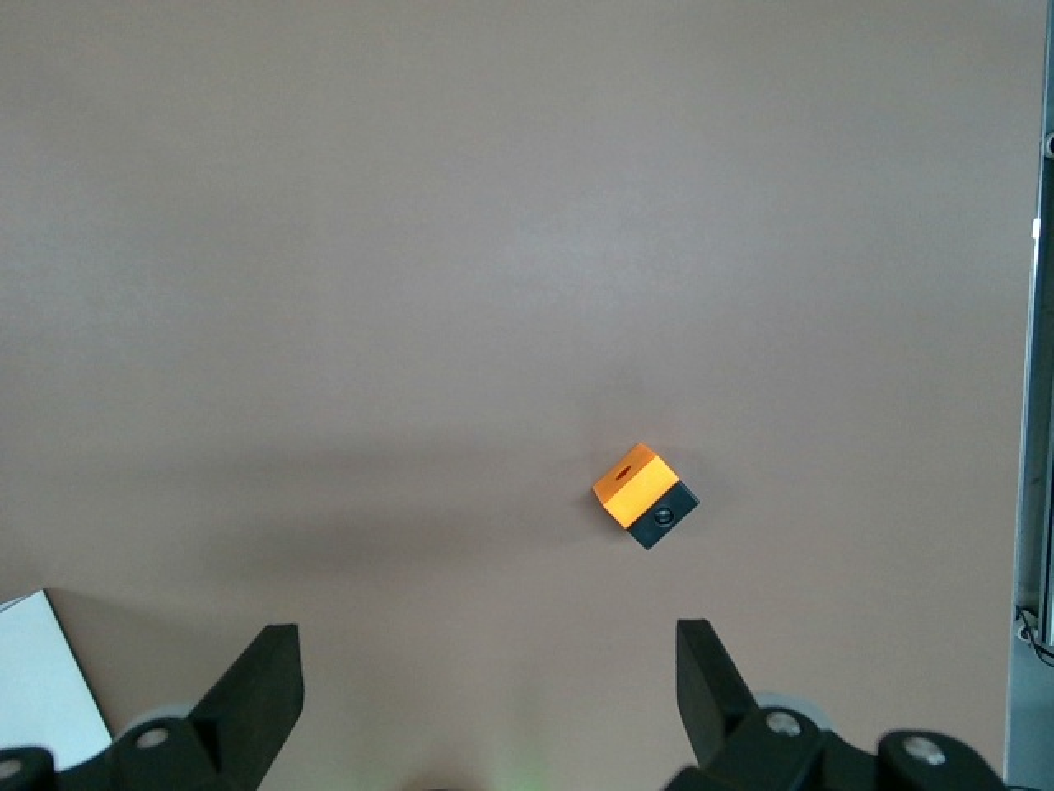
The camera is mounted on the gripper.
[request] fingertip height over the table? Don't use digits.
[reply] Fifty-one centimetres.
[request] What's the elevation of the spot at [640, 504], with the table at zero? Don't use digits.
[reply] Seven centimetres.
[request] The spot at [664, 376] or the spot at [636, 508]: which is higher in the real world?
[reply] The spot at [636, 508].
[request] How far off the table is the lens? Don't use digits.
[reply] Sixty-six centimetres.
